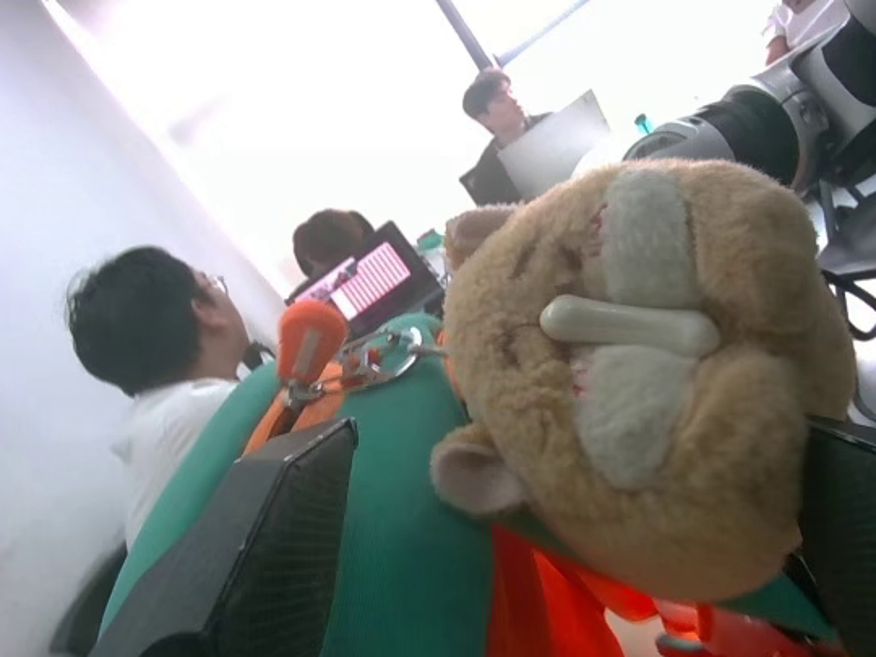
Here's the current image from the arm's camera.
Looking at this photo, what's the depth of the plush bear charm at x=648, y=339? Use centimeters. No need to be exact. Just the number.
10
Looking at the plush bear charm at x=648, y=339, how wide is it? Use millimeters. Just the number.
65
